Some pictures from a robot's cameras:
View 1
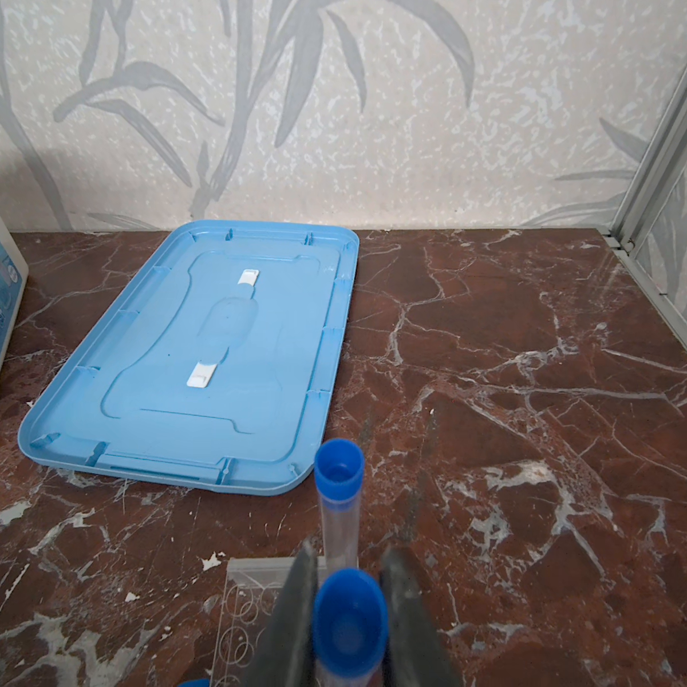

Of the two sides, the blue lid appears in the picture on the left.
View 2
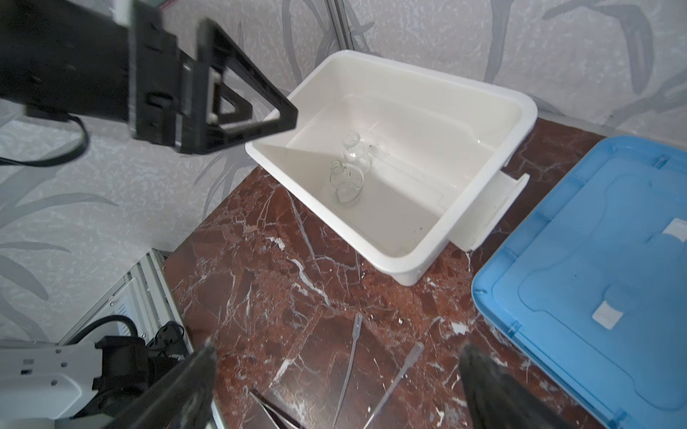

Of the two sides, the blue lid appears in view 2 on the right.
